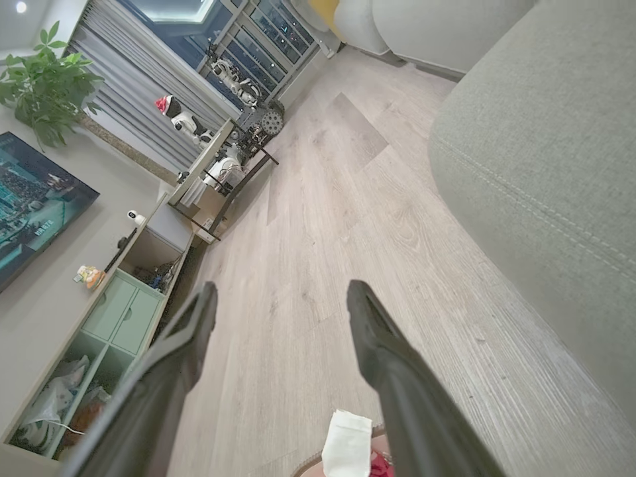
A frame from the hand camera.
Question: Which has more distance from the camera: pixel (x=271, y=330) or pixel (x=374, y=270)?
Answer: Of pixel (x=374, y=270) and pixel (x=271, y=330), the one with the larger depth is pixel (x=271, y=330).

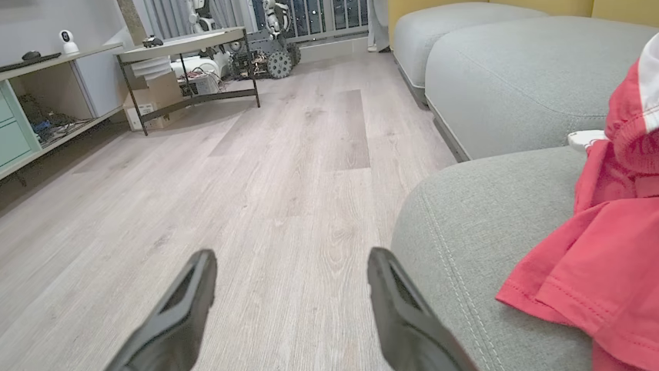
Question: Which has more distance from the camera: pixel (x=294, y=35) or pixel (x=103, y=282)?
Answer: Of pixel (x=103, y=282) and pixel (x=294, y=35), the one with the larger depth is pixel (x=294, y=35).

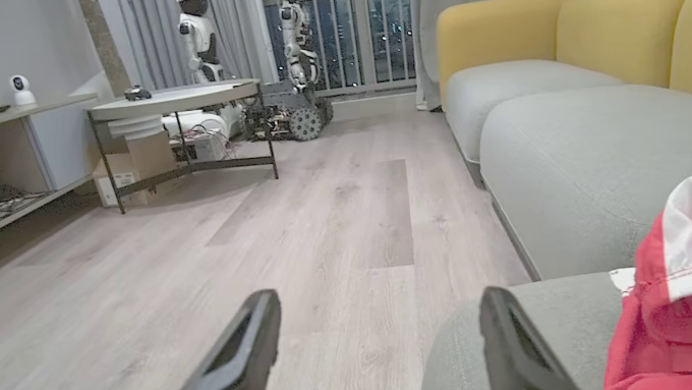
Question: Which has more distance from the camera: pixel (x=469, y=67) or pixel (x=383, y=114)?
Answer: Of pixel (x=383, y=114) and pixel (x=469, y=67), the one with the larger depth is pixel (x=383, y=114).

